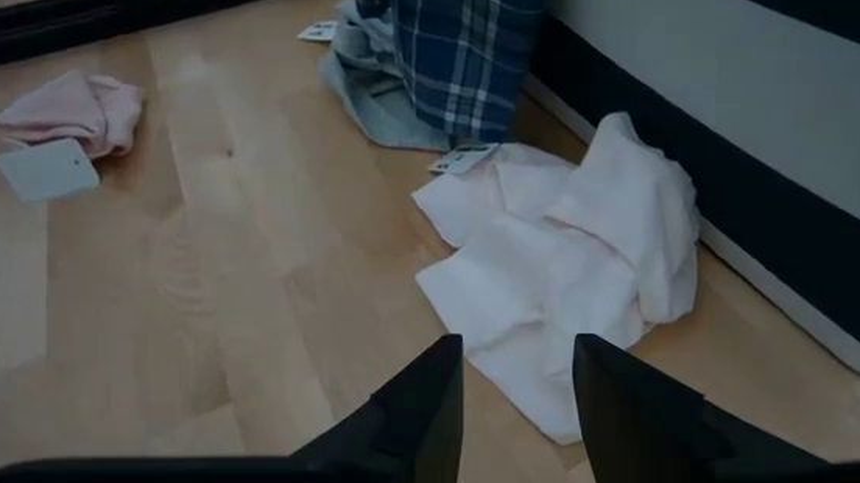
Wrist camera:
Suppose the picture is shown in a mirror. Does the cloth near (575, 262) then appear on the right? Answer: no
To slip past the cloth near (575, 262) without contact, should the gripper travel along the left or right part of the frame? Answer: left
